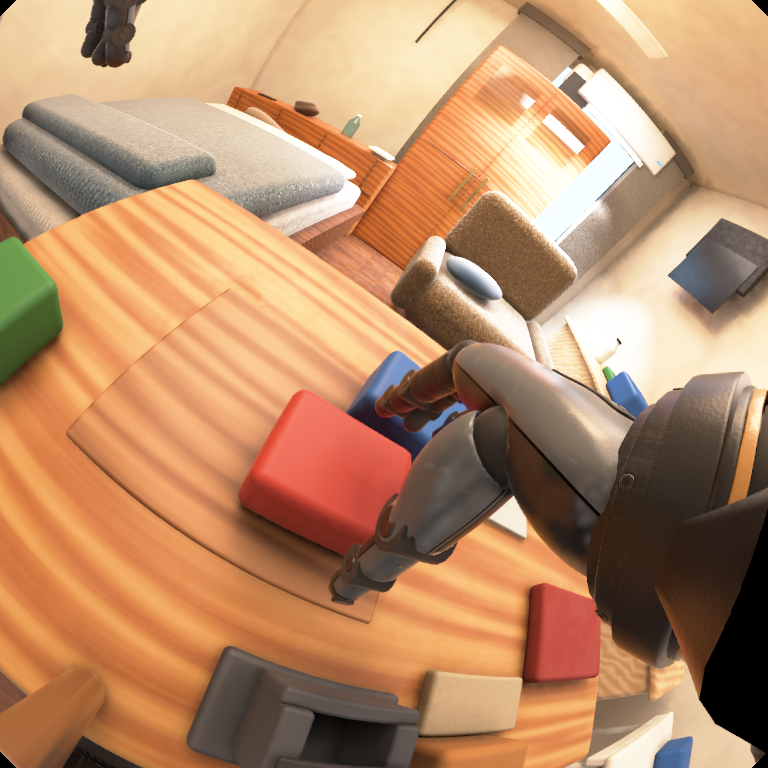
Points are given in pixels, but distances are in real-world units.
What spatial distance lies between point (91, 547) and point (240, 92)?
10.615 feet

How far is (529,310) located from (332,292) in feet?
6.308

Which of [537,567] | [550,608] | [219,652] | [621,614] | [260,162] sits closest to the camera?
[621,614]

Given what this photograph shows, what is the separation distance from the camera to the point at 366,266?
2.367m

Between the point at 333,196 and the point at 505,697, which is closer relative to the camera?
the point at 505,697

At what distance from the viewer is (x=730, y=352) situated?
1.171 meters

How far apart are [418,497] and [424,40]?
12.939 ft

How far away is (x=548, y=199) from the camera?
1967 millimetres

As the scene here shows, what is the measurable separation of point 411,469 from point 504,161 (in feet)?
8.608

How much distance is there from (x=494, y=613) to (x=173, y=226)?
0.611m

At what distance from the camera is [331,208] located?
1706 mm

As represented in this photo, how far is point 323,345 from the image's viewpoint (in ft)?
1.193

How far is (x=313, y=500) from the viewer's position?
0.185 m

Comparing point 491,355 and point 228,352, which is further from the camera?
point 228,352

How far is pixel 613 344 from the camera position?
5.696ft

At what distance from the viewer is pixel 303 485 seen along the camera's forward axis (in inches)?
7.37

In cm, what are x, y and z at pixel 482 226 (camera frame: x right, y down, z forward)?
(60.3, -96.5, 173.7)

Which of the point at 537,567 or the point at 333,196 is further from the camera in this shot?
the point at 333,196

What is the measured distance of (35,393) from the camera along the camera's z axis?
143 mm

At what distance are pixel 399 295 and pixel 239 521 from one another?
1471 mm

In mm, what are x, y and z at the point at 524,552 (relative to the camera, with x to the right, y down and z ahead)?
(183, 220, 350)

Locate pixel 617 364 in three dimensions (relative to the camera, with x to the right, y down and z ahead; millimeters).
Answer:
(1937, -162, 2166)

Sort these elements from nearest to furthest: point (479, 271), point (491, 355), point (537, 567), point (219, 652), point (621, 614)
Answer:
point (621, 614), point (491, 355), point (219, 652), point (537, 567), point (479, 271)
